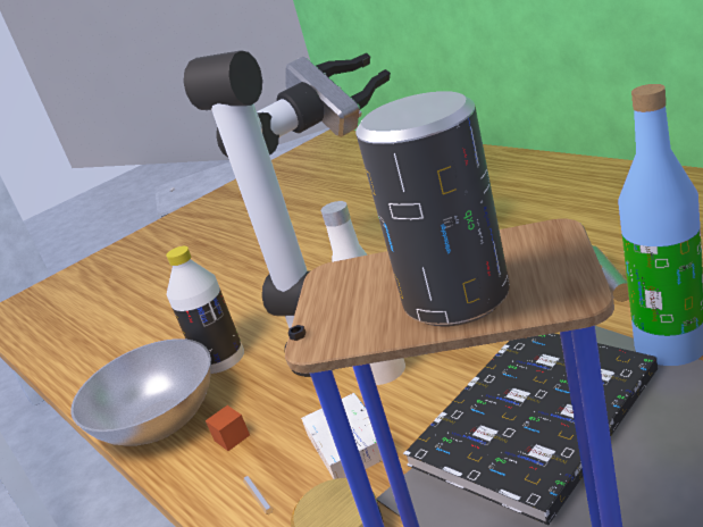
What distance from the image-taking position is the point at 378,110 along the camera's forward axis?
16.69 inches

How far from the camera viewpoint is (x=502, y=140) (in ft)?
4.915

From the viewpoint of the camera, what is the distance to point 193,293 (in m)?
0.996

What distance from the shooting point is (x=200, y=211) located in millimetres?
1625

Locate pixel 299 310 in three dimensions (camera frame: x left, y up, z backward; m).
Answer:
(0.034, -0.031, -0.501)

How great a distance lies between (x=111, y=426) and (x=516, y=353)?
519mm

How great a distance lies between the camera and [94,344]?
47.96 inches

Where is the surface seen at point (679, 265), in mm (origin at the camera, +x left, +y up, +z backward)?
(-331, -2, -760)

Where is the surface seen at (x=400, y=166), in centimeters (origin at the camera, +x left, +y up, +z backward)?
(-2.5, 5.0, -39.0)

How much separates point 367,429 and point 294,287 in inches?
8.06

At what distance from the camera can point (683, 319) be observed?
0.791 m

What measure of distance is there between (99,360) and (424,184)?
905 millimetres

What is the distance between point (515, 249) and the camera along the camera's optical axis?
49.7 cm

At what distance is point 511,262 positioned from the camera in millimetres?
483

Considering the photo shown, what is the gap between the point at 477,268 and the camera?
41.9cm
